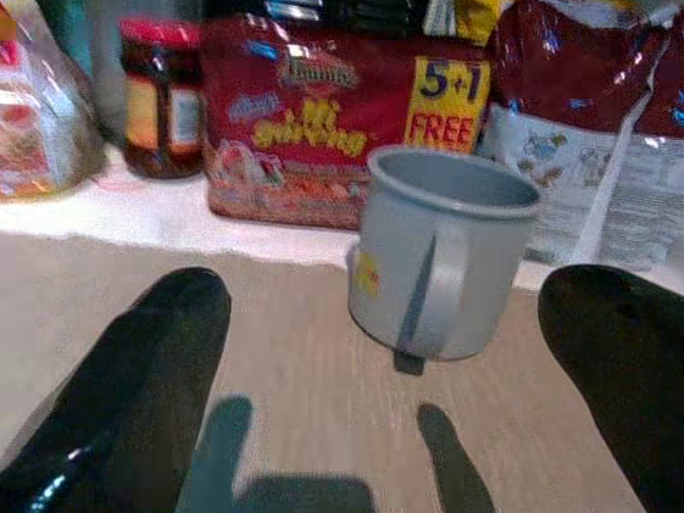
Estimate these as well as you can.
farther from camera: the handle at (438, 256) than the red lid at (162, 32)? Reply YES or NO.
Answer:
NO.
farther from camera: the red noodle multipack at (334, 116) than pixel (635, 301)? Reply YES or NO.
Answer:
YES.
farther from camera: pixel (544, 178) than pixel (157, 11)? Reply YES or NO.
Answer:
NO.
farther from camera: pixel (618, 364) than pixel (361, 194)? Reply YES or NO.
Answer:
NO.
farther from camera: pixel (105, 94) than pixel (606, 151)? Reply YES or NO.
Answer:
YES.
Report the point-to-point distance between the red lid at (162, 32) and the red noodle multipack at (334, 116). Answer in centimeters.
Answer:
13.5
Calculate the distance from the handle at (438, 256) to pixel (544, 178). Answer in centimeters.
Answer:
15.7
